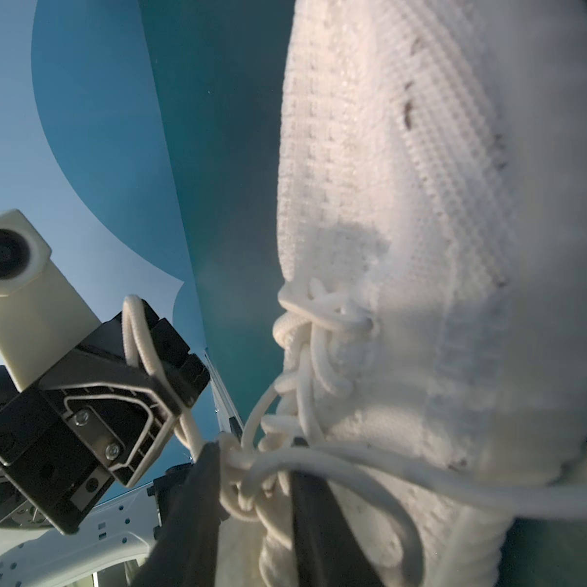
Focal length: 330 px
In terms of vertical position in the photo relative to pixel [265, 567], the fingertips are further up.
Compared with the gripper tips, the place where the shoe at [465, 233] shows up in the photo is higher.
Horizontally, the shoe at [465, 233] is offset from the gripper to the right.
